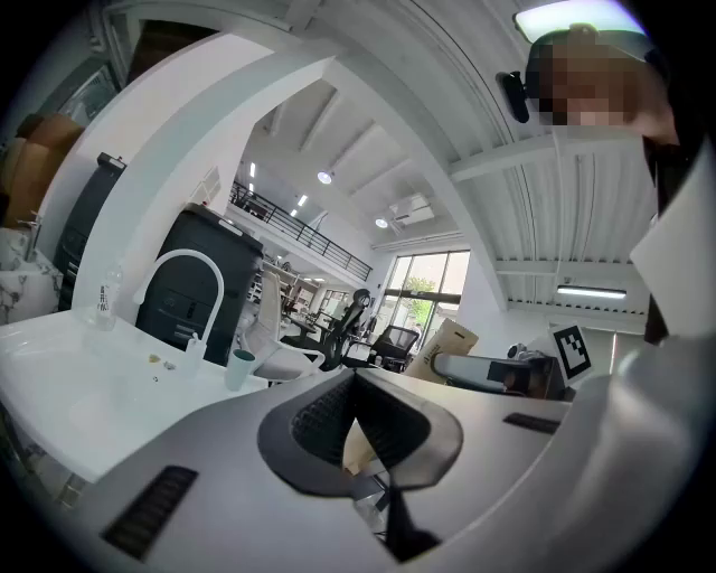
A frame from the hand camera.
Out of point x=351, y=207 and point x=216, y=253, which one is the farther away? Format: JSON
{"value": "point x=351, y=207"}

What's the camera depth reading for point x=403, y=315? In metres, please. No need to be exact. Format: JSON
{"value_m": 5.9}

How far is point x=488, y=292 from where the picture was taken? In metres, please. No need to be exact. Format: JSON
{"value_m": 3.8}

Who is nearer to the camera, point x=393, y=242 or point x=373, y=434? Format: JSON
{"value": "point x=373, y=434"}

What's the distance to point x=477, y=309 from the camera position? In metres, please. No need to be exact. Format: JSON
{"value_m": 3.9}

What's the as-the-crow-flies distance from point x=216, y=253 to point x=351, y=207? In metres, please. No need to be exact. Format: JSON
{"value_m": 6.4}

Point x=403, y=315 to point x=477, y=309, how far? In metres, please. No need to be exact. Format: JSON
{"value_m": 2.5}

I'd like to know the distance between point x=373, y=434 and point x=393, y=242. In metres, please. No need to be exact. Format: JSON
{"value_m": 6.9}

